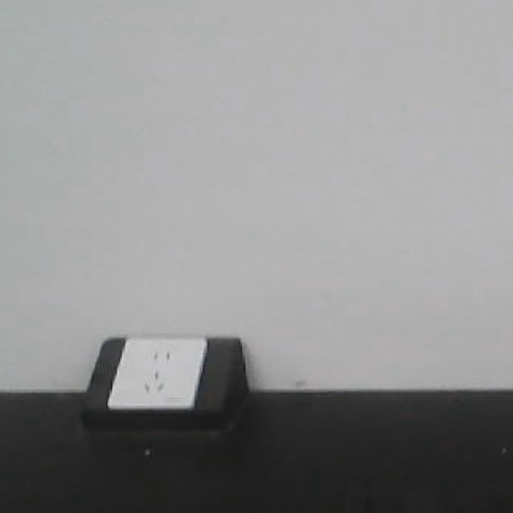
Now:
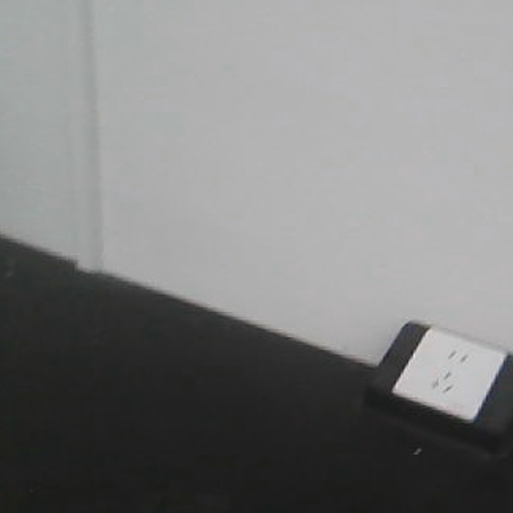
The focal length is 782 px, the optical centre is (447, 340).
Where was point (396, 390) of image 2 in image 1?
[112, 405]
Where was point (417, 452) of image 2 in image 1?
[147, 453]
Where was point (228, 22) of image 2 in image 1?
out of view
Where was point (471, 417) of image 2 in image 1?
[189, 405]
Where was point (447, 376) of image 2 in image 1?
[156, 376]
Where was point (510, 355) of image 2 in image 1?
[210, 339]
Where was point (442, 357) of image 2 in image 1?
[147, 361]
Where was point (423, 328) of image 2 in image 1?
[121, 341]
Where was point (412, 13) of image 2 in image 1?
[0, 52]
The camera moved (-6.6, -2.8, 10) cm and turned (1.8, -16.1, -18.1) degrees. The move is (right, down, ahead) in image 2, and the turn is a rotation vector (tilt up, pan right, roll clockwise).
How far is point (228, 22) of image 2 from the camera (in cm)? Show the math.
Same point in image 1: out of view, so can't triangulate
Depth: about 77.1 cm
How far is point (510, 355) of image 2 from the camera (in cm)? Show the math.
Same point in image 1: (210, 339)
Lens distortion: small
Corrected for the turn = (210, 339) rotated by (-1.8, 16.1, 18.1) degrees = (441, 326)
Parallax in x = 441 - 510 = -69 px
Pixels from centre = 441 - 447 = -6 px
Depth = (focal length * move right - pixels from centre * move ahead) / parallax = (782 * (-6.6) - (-6) * 10) / (-69) = (-5161.2 - (-60)) / (-69) = -5101.2 / (-69) = 73.9 cm
